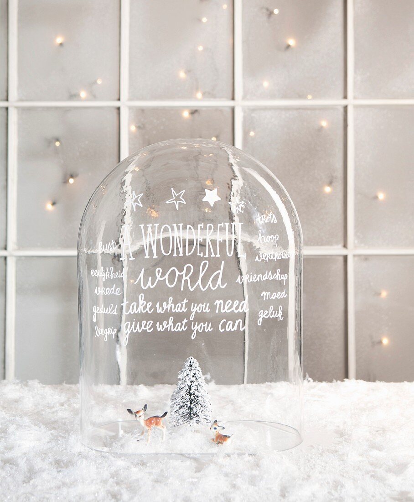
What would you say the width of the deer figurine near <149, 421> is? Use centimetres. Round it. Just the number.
4
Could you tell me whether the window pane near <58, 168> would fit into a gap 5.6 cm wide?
no
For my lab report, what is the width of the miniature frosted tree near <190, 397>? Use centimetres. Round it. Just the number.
4
